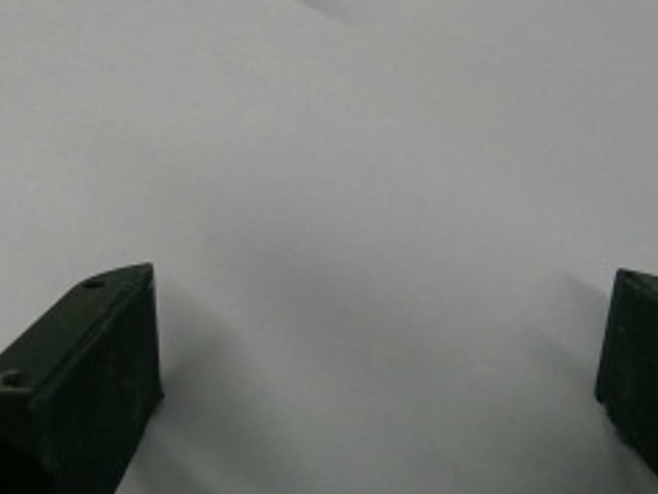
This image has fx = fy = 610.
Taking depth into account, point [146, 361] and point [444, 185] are 3 inches apart.
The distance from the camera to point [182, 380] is 4 inches.
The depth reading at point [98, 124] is 5 inches.
